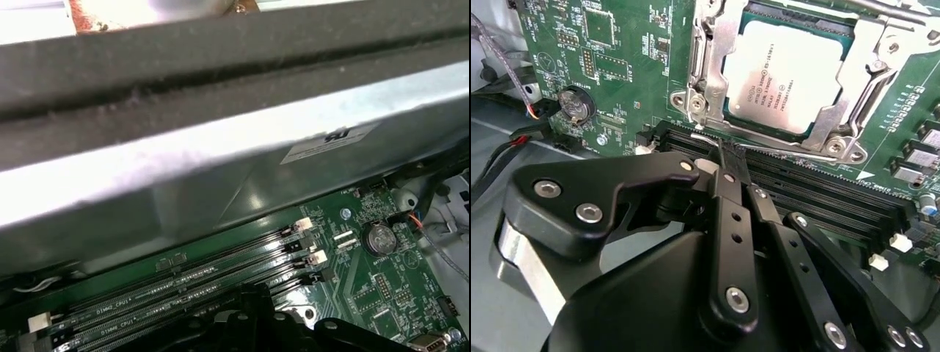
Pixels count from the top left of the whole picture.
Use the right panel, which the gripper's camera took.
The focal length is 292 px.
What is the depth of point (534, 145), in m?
0.209
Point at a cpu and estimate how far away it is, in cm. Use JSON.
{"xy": [786, 73], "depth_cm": 11.9}
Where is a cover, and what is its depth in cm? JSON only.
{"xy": [715, 66], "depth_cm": 12.8}
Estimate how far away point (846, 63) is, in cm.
11.0
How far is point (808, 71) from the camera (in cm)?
11.6
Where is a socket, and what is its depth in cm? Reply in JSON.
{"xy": [764, 126], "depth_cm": 14.4}
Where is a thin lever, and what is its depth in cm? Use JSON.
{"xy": [793, 151], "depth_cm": 14.9}
